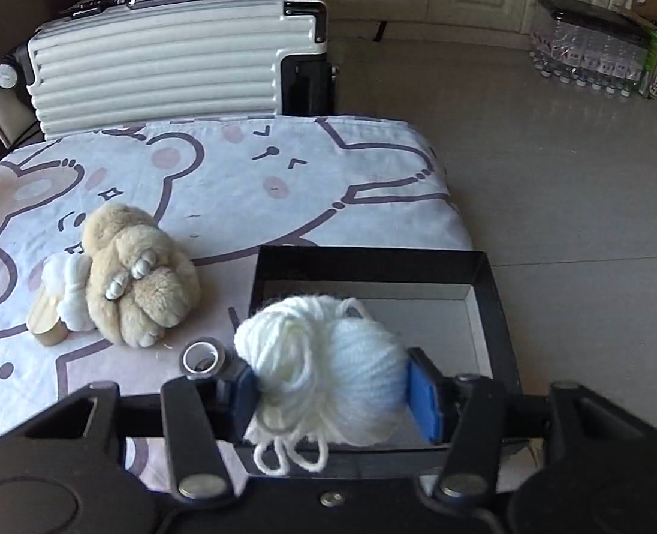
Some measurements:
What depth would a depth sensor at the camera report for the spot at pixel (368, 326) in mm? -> 136 millimetres from the camera.
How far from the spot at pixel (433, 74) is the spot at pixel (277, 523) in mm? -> Approximately 1302 millimetres.
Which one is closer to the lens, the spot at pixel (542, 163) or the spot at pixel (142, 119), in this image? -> The spot at pixel (142, 119) is the nearer one.
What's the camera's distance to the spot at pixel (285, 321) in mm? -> 131 millimetres from the camera.
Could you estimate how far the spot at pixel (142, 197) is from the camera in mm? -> Looks like 527 millimetres.
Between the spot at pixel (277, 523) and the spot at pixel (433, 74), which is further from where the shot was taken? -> the spot at pixel (433, 74)
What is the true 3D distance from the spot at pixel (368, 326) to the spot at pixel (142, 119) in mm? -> Looks like 629 millimetres.
